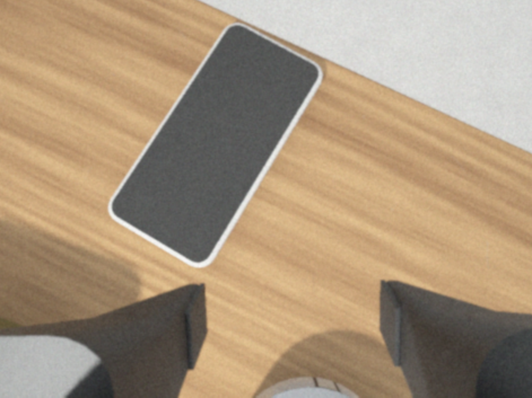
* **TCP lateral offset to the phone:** 0.044 meters left
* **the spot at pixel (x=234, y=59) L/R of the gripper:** left
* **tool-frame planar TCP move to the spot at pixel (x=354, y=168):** 0.038 meters right; 0.017 meters up
